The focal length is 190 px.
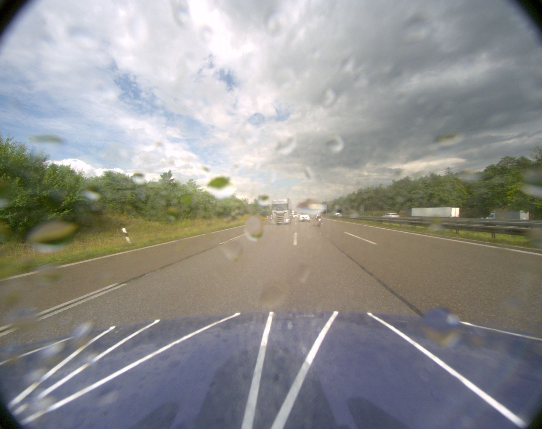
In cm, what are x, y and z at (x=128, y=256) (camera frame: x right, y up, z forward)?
(-629, -173, 835)

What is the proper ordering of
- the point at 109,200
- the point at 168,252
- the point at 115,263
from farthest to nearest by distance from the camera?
1. the point at 109,200
2. the point at 168,252
3. the point at 115,263

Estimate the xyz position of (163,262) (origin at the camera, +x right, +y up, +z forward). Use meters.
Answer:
(-3.98, -1.67, 6.98)

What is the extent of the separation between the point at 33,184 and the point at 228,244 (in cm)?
1096

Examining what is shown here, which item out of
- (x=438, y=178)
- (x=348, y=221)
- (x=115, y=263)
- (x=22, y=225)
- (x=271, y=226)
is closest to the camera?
(x=115, y=263)

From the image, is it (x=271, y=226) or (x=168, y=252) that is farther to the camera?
(x=271, y=226)

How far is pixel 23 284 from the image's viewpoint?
5.03 m

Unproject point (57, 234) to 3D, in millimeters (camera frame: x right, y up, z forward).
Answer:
(-13628, -1121, 12103)

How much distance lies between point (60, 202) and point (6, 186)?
14.8 ft

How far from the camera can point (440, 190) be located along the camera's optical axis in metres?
64.9

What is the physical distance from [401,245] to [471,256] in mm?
2635

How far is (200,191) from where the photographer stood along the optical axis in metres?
35.2

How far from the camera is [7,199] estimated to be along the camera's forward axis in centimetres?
930

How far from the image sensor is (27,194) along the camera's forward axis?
1004 cm

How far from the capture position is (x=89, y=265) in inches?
272

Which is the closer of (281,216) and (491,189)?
(281,216)

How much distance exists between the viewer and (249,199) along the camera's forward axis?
244 feet

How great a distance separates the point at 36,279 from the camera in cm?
532

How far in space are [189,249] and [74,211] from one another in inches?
399

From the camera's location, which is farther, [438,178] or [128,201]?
[438,178]

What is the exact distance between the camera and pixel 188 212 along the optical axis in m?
26.6

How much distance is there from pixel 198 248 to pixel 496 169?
3495 inches

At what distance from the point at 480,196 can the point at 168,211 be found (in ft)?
251
